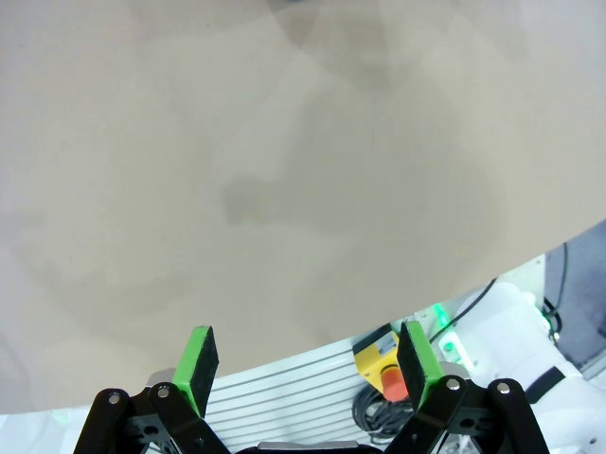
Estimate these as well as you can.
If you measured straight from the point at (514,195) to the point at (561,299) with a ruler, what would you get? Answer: Estimated: 1448 millimeters.
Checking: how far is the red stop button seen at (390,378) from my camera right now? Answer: Its depth is about 436 millimeters.
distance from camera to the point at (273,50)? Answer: That's 215 millimeters.
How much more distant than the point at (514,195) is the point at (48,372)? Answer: By about 63 millimeters.
